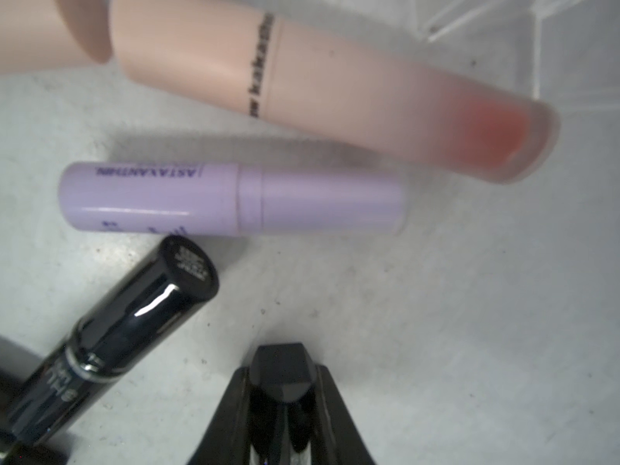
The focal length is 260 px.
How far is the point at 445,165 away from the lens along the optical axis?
67mm

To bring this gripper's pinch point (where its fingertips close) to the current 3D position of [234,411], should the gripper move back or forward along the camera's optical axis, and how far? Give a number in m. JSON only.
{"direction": "back", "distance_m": 0.025}

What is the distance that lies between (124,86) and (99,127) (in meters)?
0.012

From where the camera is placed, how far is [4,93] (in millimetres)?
55

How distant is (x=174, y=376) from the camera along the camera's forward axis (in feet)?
0.297

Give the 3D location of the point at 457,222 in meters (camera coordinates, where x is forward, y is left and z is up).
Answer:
(0.083, -0.043, 0.003)

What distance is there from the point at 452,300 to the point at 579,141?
0.053m

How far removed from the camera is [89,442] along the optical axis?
9.6 cm

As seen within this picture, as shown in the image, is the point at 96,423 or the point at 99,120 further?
the point at 96,423

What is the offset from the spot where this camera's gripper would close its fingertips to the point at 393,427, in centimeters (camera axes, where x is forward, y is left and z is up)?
(1.5, -4.4, -2.3)

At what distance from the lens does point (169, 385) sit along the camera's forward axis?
0.300ft

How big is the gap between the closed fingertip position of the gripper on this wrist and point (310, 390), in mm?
24

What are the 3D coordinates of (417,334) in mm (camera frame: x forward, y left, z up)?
(96, -37, -33)

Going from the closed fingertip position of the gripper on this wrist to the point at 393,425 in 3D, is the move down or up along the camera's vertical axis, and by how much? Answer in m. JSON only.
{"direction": "down", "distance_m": 0.022}

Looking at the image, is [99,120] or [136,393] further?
[136,393]

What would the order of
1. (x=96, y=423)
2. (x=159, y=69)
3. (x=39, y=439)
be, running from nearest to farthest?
(x=159, y=69) → (x=39, y=439) → (x=96, y=423)

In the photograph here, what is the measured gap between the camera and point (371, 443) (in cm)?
11.1

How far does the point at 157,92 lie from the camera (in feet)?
0.199

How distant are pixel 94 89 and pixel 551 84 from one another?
114mm

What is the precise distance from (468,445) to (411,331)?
0.207 feet

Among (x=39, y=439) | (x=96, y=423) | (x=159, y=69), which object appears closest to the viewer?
(x=159, y=69)

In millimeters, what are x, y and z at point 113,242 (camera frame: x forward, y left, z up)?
(71, 59, -3)

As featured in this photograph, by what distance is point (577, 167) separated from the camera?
0.269 feet

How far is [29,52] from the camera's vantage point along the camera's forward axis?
46 mm

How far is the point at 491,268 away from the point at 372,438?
0.256ft

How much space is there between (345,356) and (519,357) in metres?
0.063

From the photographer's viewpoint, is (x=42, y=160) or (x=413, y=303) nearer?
(x=42, y=160)
